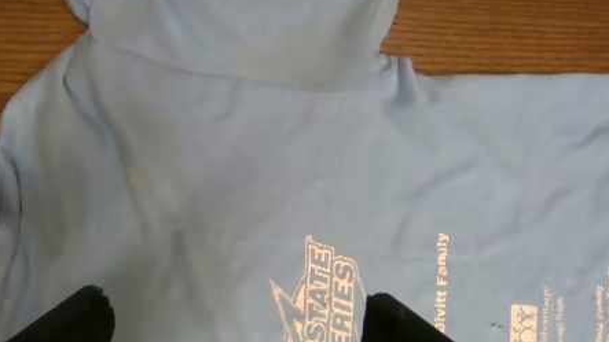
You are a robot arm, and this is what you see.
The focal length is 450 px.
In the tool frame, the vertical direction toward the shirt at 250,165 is down.
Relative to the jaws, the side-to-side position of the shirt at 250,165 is 8 mm right.
